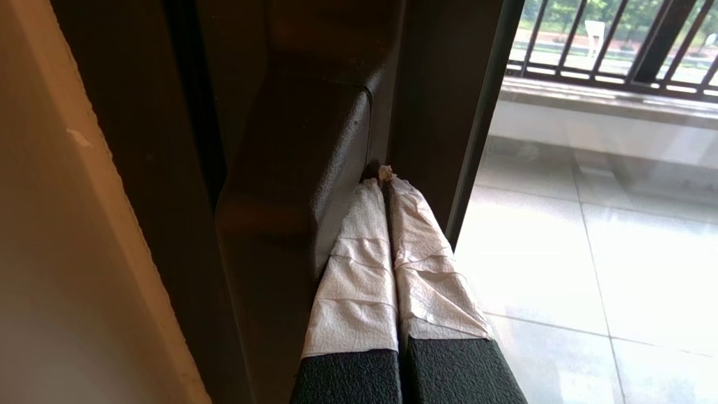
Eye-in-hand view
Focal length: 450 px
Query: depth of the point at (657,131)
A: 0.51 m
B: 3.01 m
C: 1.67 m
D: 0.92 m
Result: C
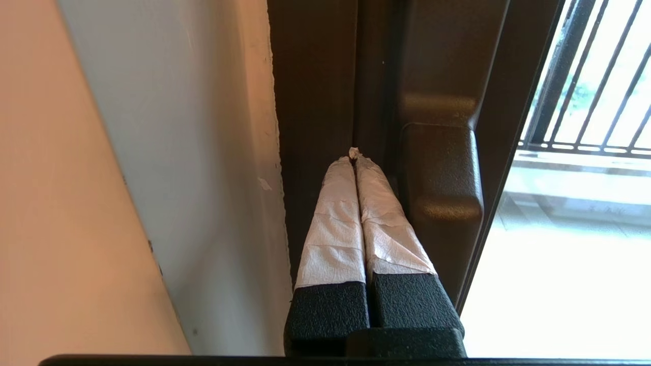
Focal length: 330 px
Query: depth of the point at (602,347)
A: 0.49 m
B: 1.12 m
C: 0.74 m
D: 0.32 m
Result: B
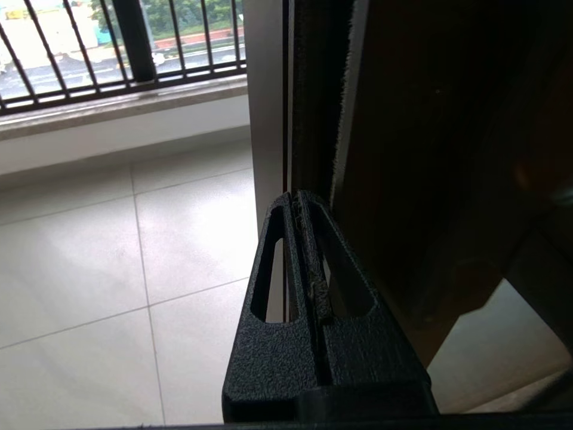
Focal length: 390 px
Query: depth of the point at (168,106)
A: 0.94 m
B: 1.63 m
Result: B
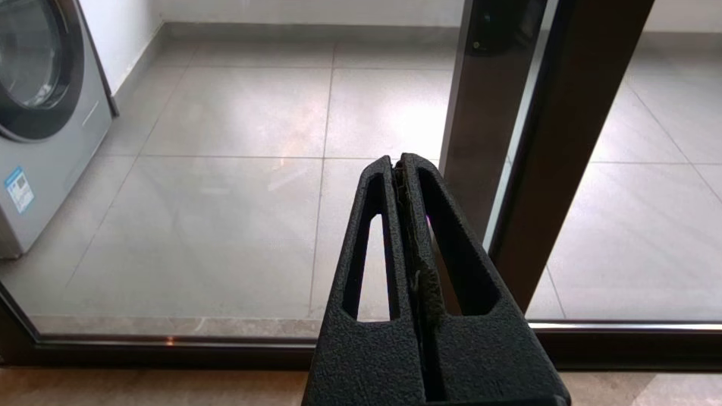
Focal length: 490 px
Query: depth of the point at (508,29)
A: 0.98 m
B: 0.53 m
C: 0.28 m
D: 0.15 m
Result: B
